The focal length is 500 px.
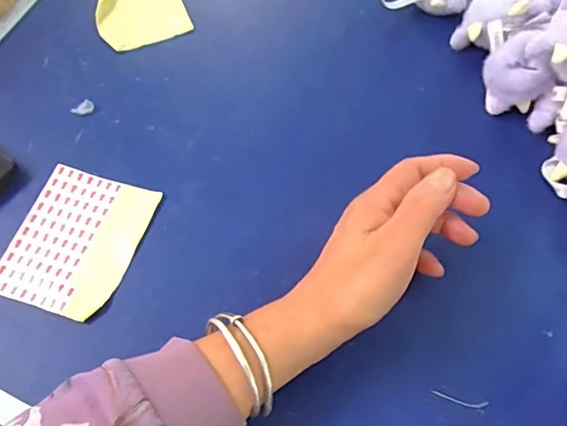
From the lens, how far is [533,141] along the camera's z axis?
0.435 m

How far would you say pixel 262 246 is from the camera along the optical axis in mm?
395

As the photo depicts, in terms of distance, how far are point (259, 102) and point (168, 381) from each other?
283 millimetres

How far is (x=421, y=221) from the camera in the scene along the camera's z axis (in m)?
0.292

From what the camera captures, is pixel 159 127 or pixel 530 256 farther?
pixel 159 127

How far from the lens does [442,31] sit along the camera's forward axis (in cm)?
50.3

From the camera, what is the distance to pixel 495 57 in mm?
432

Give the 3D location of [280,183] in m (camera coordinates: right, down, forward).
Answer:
(-0.003, -0.025, 0.429)

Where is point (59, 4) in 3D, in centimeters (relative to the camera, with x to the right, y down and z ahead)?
(-23.6, -21.9, 52.8)

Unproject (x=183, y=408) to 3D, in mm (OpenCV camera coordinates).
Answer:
(-55, 108, 270)

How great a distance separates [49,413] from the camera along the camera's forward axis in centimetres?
27.3

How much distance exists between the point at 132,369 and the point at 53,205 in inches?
7.49

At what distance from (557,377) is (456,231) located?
11.3 centimetres

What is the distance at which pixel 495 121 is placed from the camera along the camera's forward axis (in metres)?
0.449

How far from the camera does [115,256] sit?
1.276 feet

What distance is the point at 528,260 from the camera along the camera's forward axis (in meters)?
0.382

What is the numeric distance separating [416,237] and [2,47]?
463 millimetres

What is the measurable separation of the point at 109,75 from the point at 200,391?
34.1 cm

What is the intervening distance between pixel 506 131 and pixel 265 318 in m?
0.277

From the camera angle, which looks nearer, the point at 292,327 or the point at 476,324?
the point at 292,327

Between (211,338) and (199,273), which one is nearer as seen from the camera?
(211,338)

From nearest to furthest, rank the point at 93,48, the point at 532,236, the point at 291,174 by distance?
the point at 532,236 → the point at 291,174 → the point at 93,48

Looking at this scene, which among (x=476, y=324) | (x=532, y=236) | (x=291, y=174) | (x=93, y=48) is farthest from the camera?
(x=93, y=48)
